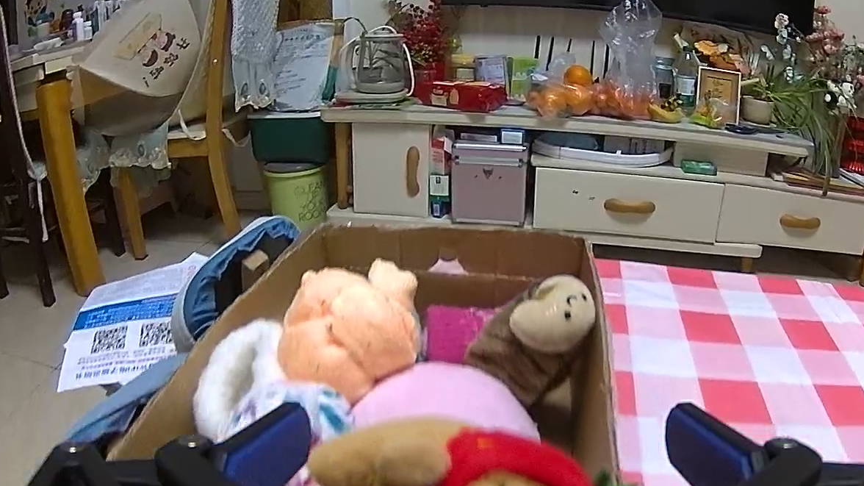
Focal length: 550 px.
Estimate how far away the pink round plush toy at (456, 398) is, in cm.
25.5
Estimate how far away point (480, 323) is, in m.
0.336
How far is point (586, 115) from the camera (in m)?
1.299
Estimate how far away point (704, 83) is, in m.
1.316
